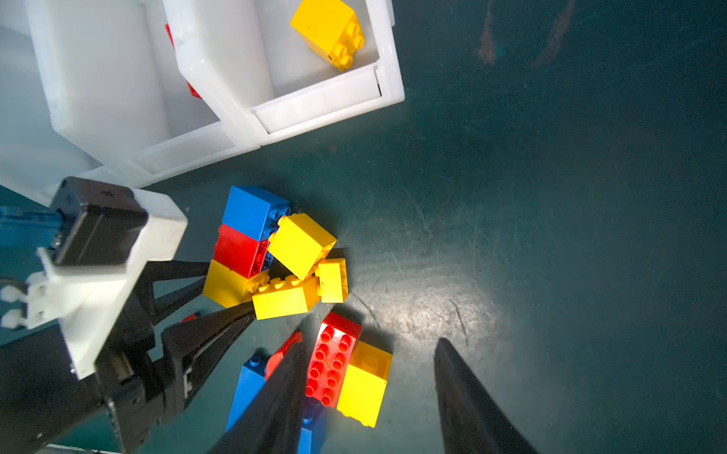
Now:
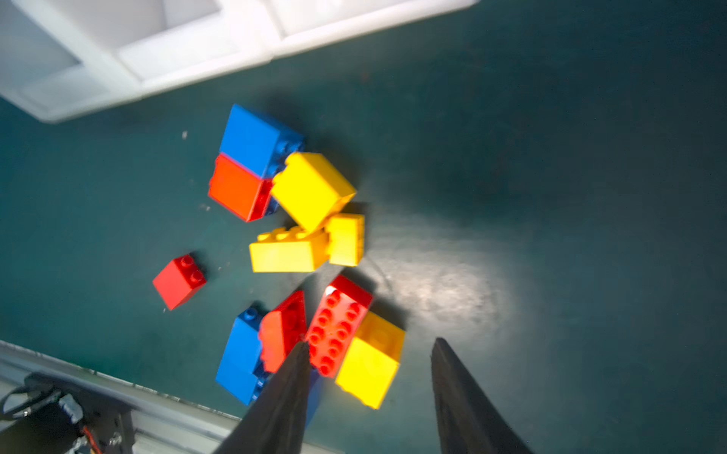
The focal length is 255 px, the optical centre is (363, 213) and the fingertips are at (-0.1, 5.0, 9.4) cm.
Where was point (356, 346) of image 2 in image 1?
[350, 372]
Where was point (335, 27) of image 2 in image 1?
[308, 123]
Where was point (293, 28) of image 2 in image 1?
[276, 128]
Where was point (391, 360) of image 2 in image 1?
[381, 380]
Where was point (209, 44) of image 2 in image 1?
[211, 143]
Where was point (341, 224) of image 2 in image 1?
[327, 268]
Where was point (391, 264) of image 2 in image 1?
[373, 296]
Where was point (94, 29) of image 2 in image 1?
[118, 142]
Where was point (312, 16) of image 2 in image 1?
[290, 118]
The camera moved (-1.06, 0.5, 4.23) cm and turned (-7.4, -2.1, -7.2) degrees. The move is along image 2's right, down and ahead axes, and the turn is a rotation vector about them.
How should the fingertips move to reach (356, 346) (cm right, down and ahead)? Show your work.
Same point in image 1: (350, 372)
Lens distortion: small, but non-square pixels can throw off triangulation
Depth by eye ≈ 16.9 cm
Right of the camera ≈ -0.5 cm
Down from the camera ≈ 8.3 cm
Offset = (right, down, depth) − fingertips = (-0.5, 8.3, 16.9) − (-0.1, 5.0, 9.4) = (-0.4, 3.3, 7.5) cm
Between the fingers? no
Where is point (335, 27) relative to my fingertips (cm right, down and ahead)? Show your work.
Same point in image 1: (308, 123)
Lens distortion: small, but non-square pixels can throw off triangulation
Depth by eye ≈ 13.9 cm
Right of the camera ≈ -1.6 cm
Down from the camera ≈ -9.4 cm
Offset = (right, down, depth) − fingertips = (-1.6, -9.4, 13.9) − (-0.1, 5.0, 9.4) = (-1.5, -14.4, 4.5) cm
Between the fingers? no
